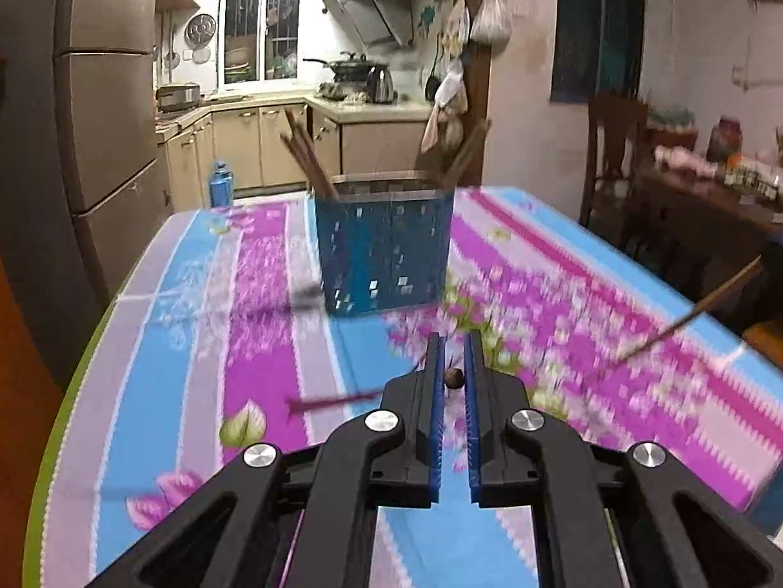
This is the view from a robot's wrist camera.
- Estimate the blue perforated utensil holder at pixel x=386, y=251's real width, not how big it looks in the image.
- about 145 mm
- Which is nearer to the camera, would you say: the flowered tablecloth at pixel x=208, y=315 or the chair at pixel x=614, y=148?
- the flowered tablecloth
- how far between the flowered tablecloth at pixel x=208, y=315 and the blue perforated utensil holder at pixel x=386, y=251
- about 233 mm
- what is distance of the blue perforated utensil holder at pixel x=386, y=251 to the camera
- about 416 mm
